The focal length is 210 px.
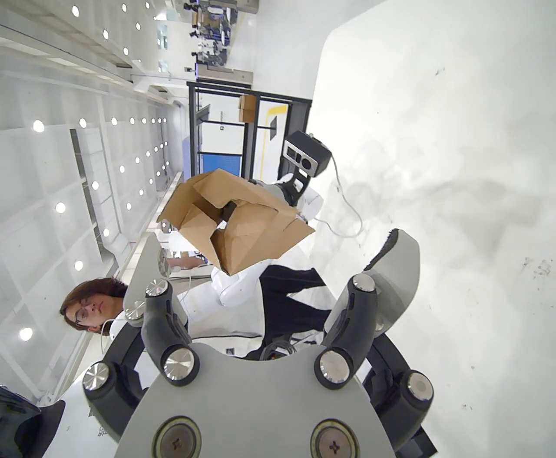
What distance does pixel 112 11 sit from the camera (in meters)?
3.545

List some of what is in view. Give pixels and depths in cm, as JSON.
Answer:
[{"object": "table", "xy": [434, 173], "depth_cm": 26.8}]

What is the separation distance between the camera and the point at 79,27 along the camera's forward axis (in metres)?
2.918

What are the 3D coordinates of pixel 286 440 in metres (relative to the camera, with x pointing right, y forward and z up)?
(0.005, 0.043, -0.049)

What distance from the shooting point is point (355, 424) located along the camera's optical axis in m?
0.045

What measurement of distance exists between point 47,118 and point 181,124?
108.48 inches

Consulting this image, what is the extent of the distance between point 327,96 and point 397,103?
0.246 meters

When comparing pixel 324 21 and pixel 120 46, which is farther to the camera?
pixel 120 46

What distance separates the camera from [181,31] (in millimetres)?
3996

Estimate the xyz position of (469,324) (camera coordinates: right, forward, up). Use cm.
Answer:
(24.7, 22.5, -12.3)

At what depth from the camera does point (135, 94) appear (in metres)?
4.777

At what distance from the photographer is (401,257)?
77mm

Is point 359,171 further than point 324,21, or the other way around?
point 324,21

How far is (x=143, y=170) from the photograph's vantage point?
17.684ft

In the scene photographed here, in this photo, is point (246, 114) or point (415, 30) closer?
point (415, 30)

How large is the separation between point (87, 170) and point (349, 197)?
4.973 meters

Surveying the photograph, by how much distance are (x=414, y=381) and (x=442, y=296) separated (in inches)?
10.83

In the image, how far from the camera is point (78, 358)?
3.079 m
